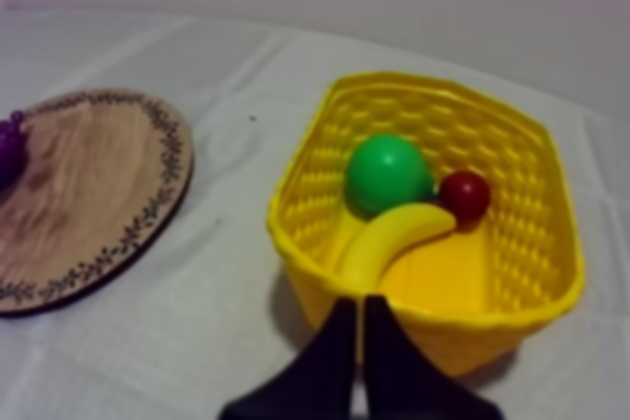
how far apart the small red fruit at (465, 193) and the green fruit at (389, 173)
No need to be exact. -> about 0.07 m
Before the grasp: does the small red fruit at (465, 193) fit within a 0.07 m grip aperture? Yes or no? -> yes
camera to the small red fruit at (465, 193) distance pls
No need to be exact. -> about 0.36 m
